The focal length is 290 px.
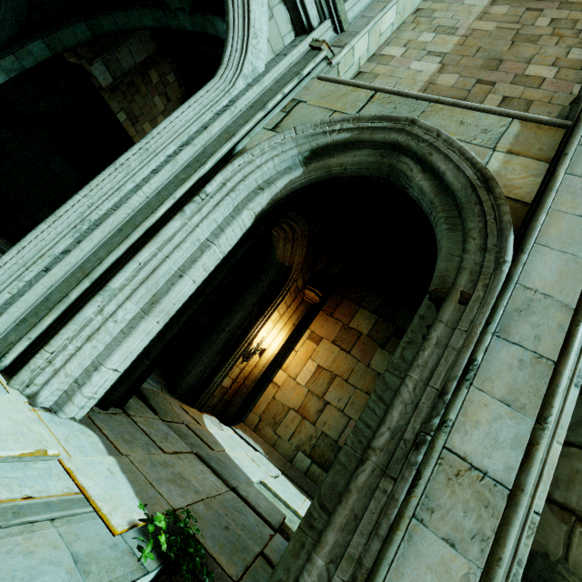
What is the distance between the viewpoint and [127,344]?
10.4ft

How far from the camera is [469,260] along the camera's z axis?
8.93 feet

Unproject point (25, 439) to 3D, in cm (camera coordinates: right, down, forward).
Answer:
(-201, 112, 220)

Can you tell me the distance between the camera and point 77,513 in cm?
202

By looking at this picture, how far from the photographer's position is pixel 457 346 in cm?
237

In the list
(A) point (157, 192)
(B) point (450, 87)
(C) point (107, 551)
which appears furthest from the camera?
(B) point (450, 87)

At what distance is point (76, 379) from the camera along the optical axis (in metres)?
3.05

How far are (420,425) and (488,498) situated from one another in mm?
536

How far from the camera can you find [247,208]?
3820 mm

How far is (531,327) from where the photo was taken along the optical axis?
227cm

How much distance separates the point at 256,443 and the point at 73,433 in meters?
5.70

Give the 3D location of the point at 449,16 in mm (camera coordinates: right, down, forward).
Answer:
(3204, -5535, 5875)

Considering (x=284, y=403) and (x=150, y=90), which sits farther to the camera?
(x=150, y=90)

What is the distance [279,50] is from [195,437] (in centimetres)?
678

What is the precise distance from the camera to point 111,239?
3.50 meters

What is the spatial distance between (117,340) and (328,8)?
613cm

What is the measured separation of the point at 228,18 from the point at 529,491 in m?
6.28

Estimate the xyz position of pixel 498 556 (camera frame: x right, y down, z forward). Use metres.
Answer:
(1.21, 1.54, 1.69)

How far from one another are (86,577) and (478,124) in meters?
5.43

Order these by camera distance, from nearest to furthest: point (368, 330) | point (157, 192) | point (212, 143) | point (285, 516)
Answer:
point (157, 192)
point (212, 143)
point (285, 516)
point (368, 330)

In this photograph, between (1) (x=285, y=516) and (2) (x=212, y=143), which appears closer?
(2) (x=212, y=143)

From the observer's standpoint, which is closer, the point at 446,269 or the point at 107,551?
the point at 107,551

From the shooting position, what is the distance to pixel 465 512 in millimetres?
1831
